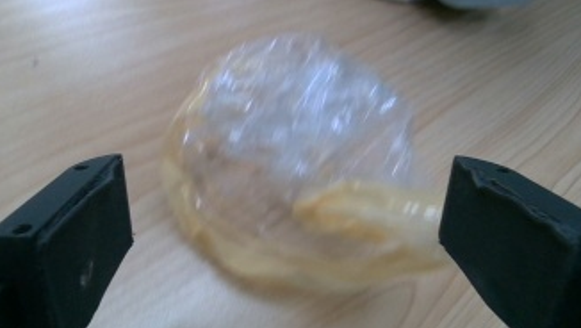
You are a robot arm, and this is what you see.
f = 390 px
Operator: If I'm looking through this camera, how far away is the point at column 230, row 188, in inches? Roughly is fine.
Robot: It's about 7 in away.
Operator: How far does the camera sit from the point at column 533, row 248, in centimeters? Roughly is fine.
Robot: Roughly 7 cm.
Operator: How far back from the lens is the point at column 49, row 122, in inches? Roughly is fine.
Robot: 7 in or so.
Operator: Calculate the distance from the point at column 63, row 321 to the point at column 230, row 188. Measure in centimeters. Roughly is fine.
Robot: The distance is about 11 cm.
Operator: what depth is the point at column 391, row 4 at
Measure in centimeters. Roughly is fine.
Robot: Roughly 29 cm.
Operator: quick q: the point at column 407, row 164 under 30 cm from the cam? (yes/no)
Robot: yes
